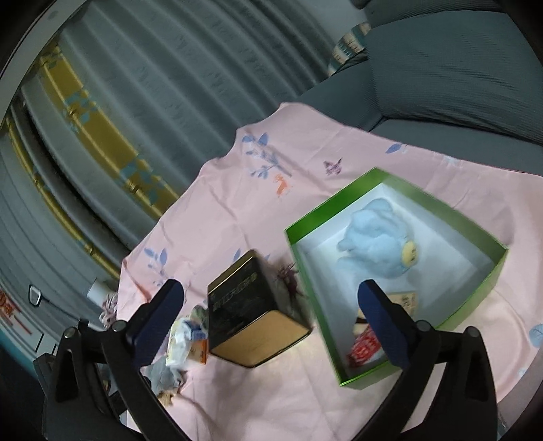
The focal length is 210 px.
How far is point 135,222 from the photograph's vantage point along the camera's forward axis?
104.1 centimetres

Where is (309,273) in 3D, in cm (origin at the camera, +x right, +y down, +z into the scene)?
(5.3, 7.6, 29.8)

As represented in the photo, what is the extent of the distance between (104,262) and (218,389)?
1240mm

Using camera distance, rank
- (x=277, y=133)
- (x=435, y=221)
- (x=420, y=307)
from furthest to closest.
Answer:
(x=277, y=133) > (x=435, y=221) > (x=420, y=307)

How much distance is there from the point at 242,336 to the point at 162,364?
0.32 meters

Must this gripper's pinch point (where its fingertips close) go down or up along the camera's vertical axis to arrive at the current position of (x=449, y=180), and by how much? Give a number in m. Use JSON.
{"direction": "up", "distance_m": 0.111}

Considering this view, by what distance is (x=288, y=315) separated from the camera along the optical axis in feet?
0.77

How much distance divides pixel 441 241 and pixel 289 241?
23.5 cm

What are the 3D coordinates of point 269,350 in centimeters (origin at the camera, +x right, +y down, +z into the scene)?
(-0.5, 18.1, 25.6)

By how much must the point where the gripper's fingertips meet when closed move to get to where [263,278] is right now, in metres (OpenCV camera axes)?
(-0.014, 0.039, 0.145)

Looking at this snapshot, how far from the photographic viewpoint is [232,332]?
0.23 meters

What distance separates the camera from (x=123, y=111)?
77.8 cm

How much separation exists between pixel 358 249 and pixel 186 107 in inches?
41.35

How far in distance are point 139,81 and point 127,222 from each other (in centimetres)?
80.3

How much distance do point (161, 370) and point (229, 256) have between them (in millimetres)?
360

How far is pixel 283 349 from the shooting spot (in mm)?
262

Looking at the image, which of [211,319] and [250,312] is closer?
[250,312]

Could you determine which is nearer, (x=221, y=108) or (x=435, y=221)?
(x=435, y=221)

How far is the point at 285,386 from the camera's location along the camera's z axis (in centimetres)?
21.5

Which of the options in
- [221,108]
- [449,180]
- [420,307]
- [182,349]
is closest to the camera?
[420,307]

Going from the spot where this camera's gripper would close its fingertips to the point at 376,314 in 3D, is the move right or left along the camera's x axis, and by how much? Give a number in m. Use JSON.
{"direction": "right", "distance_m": 0.048}

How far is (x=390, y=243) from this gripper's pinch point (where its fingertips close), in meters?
0.16

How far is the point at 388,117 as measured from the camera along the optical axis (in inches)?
23.31

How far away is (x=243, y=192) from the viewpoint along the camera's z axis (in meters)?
0.65

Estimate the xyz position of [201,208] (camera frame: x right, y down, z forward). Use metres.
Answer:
(-0.241, -0.046, 0.674)

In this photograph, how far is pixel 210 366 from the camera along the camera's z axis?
318mm

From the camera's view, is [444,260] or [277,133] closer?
[444,260]
